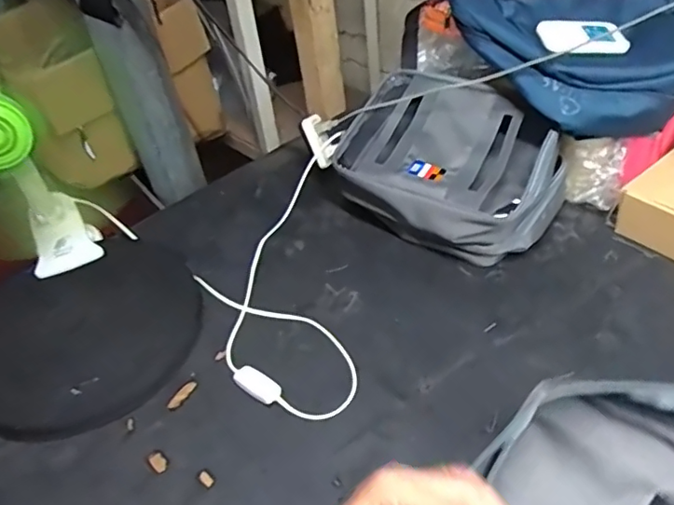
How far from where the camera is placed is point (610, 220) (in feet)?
2.516

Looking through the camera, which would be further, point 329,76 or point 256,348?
point 329,76

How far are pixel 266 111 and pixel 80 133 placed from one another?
0.479 metres

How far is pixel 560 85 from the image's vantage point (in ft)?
2.297

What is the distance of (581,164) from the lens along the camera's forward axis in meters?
0.786

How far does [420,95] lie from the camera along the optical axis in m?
0.808

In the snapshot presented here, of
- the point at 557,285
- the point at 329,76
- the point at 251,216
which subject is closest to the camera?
the point at 557,285

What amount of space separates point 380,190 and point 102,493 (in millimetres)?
469

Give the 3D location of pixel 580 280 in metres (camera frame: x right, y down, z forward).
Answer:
(0.312, 0.036, 0.695)

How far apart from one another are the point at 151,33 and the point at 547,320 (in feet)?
2.900

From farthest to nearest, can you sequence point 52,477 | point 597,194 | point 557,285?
point 597,194 → point 557,285 → point 52,477

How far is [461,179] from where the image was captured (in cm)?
73.1

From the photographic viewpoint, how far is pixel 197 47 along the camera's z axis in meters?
1.301

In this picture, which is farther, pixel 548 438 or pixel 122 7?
pixel 122 7

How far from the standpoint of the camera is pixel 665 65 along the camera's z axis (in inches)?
27.55

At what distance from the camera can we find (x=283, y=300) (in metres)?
0.731

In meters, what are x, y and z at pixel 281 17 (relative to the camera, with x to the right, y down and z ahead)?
(-0.186, -0.805, 1.923)

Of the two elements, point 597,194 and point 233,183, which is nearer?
point 597,194

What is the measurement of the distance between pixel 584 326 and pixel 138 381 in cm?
51.9

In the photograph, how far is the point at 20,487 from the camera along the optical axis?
0.577 meters

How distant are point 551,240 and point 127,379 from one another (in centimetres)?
57.3

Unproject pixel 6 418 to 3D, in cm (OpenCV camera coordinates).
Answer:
(-35.5, 17.9, 62.5)

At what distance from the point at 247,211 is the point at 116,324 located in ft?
0.842
